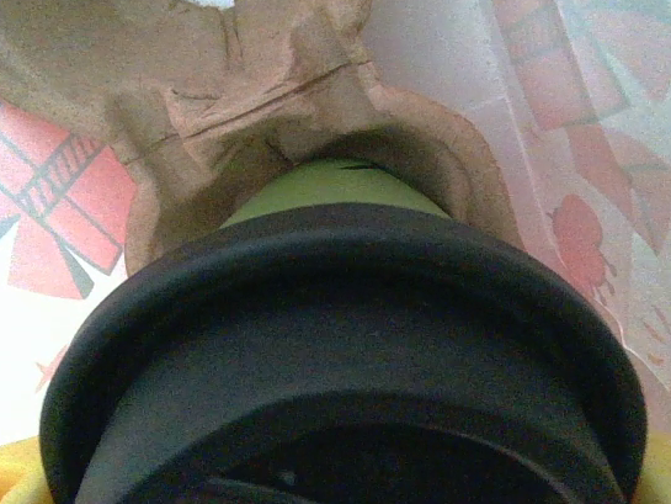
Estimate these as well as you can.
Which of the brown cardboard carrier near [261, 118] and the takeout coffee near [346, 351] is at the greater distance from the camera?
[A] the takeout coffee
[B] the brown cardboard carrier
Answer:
B
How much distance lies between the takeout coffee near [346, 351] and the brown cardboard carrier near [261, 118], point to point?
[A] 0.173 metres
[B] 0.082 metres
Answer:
B
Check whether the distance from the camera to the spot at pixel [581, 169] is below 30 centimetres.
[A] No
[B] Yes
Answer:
B
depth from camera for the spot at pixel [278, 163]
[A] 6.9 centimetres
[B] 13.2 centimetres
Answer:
B
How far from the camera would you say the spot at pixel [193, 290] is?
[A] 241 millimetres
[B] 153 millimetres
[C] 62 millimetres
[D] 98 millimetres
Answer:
C
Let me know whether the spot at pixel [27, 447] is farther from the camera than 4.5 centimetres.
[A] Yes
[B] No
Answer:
A
